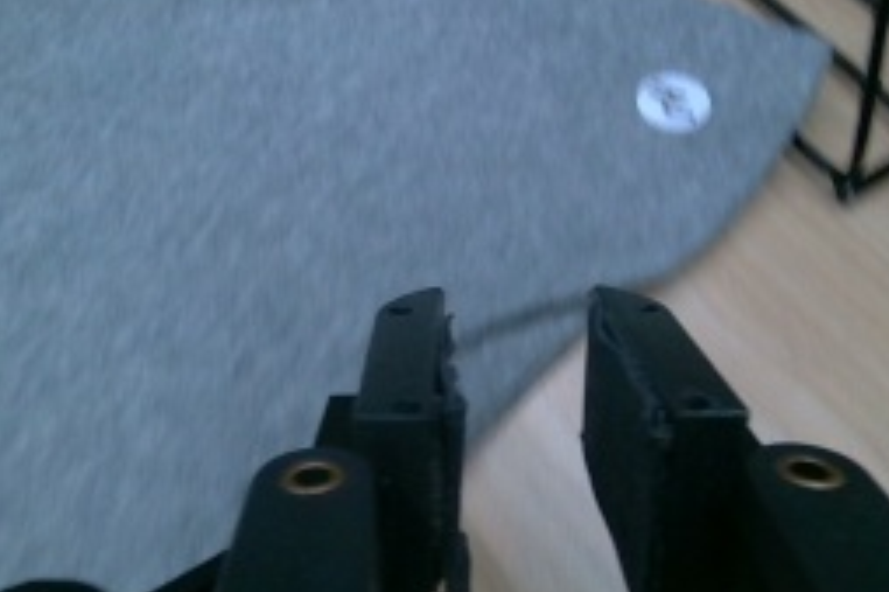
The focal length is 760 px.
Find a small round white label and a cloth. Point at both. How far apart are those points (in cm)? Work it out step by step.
Small round white label: pixel (673, 103), depth: about 19.5 cm
Cloth: pixel (138, 117), depth: about 17.9 cm
Offset in the image plane: about 13.1 cm
Depth offset = 19.5 - 17.9 = 1.6 cm
Straight-line distance = sqrt(offset in the image plane^2 + depth offset^2) = sqrt(13.1^2 + 1.6^2) = 13.2 cm
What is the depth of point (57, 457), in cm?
13.7
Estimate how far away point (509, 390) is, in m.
0.15
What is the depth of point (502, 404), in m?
0.15
